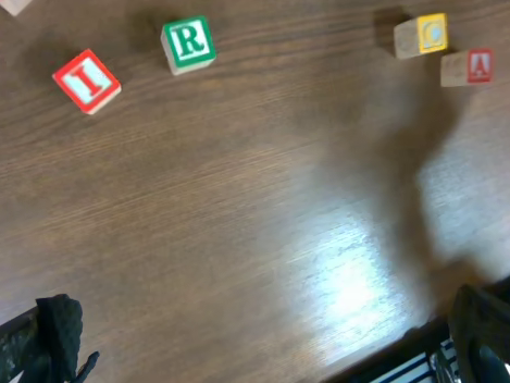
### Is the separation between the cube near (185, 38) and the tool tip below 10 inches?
yes

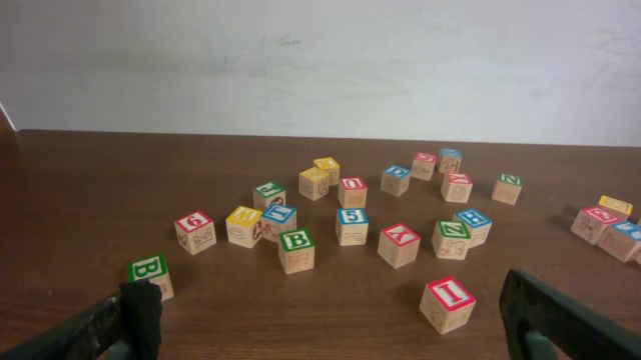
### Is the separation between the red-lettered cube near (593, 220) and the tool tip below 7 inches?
no

